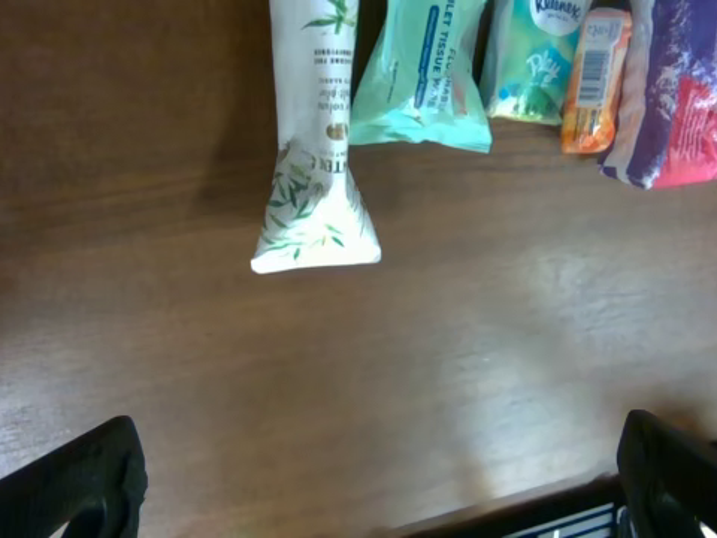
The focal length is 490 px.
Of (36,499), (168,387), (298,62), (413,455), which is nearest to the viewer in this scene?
(36,499)

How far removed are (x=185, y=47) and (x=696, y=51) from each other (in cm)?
27.5

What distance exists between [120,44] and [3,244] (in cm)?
12.6

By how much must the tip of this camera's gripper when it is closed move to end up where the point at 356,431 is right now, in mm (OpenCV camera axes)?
(-5, 90, 277)

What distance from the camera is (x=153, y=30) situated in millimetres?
252

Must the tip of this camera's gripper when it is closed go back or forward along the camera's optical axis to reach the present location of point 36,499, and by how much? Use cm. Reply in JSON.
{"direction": "back", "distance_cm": 2.6}

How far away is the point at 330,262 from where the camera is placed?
0.927 ft

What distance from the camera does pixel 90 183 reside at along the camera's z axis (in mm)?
271

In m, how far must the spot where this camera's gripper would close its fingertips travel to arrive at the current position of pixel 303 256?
0.184

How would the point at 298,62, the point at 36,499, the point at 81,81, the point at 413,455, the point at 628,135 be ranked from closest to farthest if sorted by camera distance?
the point at 36,499 → the point at 298,62 → the point at 81,81 → the point at 628,135 → the point at 413,455

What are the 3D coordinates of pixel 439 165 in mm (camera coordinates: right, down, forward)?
(53, -67, 309)

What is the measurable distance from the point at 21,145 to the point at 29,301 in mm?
88

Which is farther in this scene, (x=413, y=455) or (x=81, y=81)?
(x=413, y=455)

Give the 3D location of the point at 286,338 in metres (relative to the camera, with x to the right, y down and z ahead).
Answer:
(-0.048, 0.047, 0.331)

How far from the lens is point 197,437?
1.127 feet

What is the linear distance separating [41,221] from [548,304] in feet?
1.112

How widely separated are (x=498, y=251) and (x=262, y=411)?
0.203 m

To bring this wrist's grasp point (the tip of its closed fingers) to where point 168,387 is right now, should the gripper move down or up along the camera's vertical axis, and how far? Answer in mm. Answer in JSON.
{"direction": "down", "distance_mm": 44}

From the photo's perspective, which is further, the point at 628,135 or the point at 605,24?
the point at 628,135

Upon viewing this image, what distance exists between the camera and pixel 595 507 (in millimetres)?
458

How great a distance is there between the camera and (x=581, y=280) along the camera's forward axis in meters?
0.366

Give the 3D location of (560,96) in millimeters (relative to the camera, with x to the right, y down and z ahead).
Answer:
(117, -100, 273)

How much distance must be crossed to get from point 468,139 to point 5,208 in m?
0.256

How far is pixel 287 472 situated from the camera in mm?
372

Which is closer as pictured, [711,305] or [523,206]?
[523,206]

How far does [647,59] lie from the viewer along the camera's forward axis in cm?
26.4

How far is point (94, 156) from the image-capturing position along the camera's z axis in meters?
0.267
